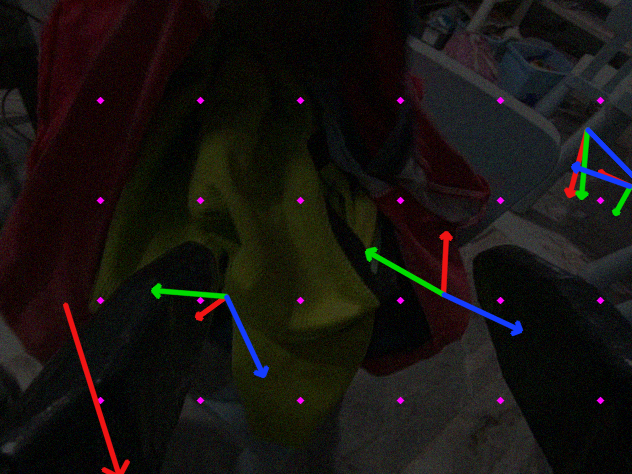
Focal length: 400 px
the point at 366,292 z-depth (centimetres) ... 19.3
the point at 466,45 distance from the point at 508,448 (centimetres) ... 134.8
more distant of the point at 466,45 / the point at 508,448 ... point at 466,45
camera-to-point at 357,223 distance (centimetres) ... 22.0
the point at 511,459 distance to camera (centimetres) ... 79.6
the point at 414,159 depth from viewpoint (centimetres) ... 22.4
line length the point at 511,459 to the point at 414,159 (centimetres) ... 82.7
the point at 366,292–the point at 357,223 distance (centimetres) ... 4.4
